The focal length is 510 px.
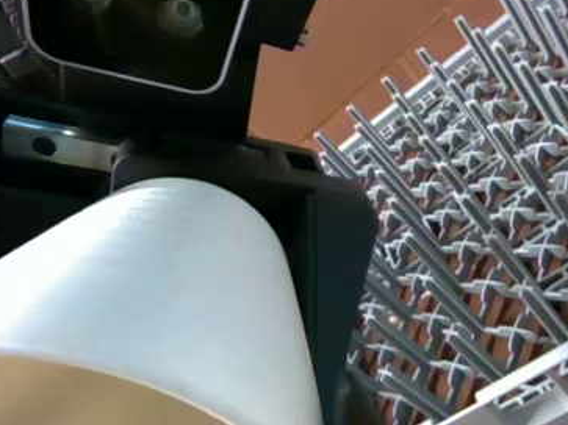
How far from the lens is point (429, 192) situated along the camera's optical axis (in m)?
0.535

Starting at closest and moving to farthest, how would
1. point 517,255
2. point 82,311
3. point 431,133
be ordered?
1. point 82,311
2. point 517,255
3. point 431,133

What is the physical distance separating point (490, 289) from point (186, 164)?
1.120 feet

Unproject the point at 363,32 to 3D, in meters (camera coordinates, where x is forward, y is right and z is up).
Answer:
(0.744, 0.118, 0.263)

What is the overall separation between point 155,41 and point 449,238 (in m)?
0.412

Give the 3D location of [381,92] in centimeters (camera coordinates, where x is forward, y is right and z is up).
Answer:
(73.3, 14.1, 17.3)

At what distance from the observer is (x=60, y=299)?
0.068 metres

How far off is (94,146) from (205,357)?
0.305ft

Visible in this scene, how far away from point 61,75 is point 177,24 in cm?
3.5

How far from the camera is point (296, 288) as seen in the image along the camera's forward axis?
129mm

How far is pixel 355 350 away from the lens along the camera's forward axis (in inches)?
18.59

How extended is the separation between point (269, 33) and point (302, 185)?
0.040 meters

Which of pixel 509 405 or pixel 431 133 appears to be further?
pixel 431 133

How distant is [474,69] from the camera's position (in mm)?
606

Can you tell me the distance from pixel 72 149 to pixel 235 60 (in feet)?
0.168

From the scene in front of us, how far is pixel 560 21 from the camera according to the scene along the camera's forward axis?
0.553 meters

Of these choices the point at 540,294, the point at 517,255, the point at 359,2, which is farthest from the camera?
the point at 359,2

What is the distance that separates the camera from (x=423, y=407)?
1.244 ft

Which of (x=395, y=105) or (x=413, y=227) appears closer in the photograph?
(x=413, y=227)

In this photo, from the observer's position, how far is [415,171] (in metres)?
0.576

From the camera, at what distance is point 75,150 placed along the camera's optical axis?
13.9 cm

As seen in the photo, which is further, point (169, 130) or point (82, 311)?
point (169, 130)

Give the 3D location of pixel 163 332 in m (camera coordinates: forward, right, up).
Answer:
(0.065, -0.015, -0.015)
